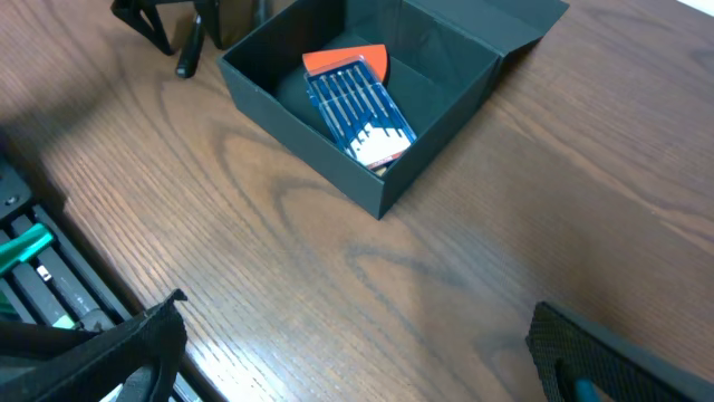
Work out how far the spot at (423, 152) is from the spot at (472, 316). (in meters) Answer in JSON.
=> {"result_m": 0.149}
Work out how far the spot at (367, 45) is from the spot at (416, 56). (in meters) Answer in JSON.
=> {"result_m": 0.071}
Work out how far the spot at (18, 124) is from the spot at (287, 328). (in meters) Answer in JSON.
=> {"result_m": 0.372}
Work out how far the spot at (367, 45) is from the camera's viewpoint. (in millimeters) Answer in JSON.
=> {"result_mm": 442}
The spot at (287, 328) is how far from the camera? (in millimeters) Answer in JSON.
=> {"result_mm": 305}
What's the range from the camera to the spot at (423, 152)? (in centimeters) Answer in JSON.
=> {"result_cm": 32.6}
